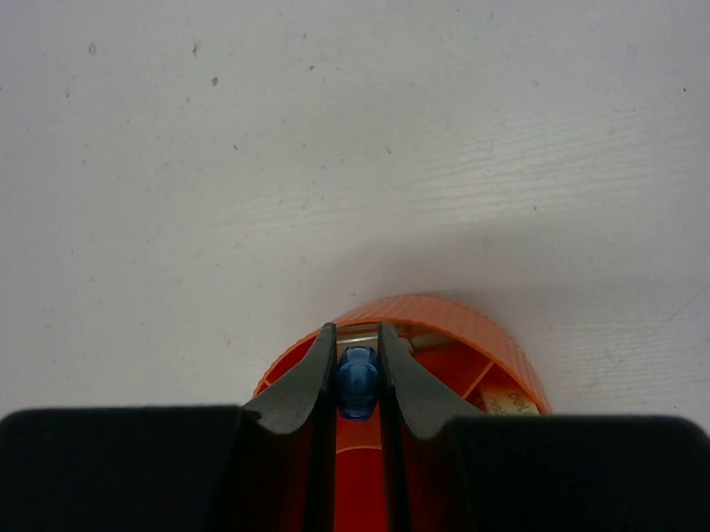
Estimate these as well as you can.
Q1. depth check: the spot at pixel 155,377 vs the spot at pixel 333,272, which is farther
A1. the spot at pixel 155,377

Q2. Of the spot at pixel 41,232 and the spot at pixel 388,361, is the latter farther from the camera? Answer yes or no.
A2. no

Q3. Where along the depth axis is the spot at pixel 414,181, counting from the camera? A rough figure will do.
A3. 11 inches

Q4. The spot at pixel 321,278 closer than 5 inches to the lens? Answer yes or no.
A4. no

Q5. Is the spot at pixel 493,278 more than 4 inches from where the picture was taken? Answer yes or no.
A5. yes

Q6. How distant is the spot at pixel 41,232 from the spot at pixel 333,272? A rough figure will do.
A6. 10 inches

